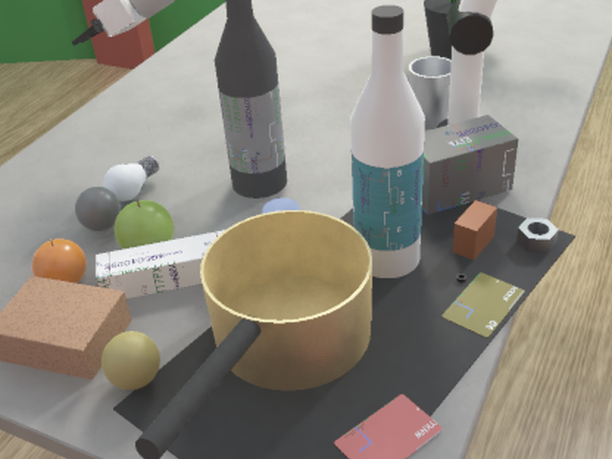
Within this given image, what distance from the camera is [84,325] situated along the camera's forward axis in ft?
2.536

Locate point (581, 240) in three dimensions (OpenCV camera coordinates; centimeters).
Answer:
(84.9, 3.3, 236.1)

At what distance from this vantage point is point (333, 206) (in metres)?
0.983

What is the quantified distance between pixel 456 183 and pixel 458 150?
42 mm

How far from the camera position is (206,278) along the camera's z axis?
76.3 centimetres

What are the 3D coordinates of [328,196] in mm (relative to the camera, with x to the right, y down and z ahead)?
(30, -44, 1002)

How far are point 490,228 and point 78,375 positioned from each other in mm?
487

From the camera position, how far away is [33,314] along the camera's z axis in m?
0.791

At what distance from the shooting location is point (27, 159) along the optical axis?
44.25 inches

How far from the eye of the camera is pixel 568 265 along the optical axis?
227.4cm

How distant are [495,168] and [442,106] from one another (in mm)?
181

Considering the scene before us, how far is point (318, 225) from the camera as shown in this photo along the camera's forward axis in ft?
2.684

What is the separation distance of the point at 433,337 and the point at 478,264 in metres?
0.130

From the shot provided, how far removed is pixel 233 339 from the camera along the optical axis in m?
0.664

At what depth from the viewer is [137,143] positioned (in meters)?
1.141

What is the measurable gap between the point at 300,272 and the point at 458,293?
0.176m

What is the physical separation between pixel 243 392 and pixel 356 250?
0.184 meters

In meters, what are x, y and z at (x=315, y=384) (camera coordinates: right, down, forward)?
(0.009, 0.151, 0.744)
